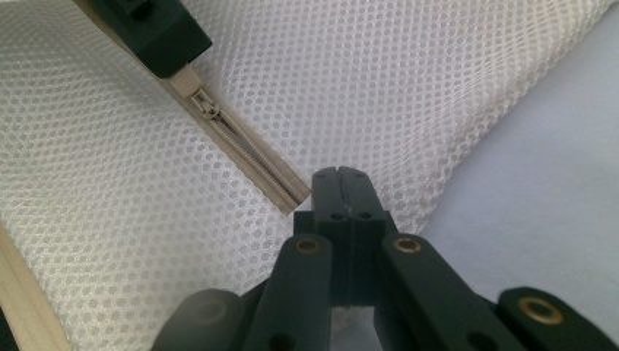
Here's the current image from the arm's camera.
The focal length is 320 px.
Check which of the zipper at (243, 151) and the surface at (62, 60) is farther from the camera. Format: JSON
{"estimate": "surface at (62, 60)"}
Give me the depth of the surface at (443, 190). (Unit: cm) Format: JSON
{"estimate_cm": 10}
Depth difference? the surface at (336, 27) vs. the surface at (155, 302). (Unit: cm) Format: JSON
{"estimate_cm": 5}
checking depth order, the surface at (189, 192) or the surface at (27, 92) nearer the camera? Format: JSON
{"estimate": "surface at (189, 192)"}
